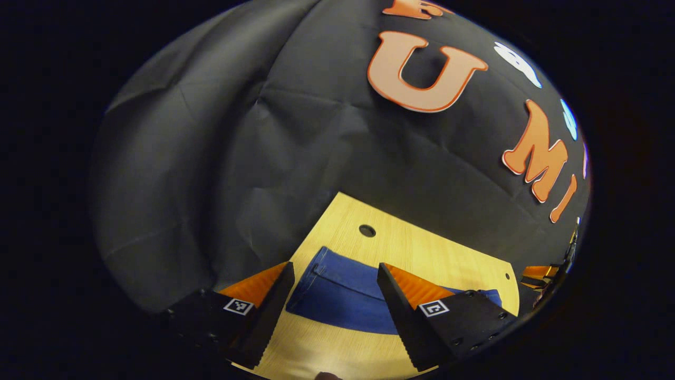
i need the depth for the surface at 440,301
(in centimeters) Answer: About 6.3 cm
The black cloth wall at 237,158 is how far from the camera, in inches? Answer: About 18.2 in
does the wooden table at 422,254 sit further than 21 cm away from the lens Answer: Yes
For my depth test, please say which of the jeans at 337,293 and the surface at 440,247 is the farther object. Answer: The surface at 440,247
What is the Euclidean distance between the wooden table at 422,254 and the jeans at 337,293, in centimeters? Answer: About 34.2 cm
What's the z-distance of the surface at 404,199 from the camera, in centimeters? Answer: About 55.3 cm
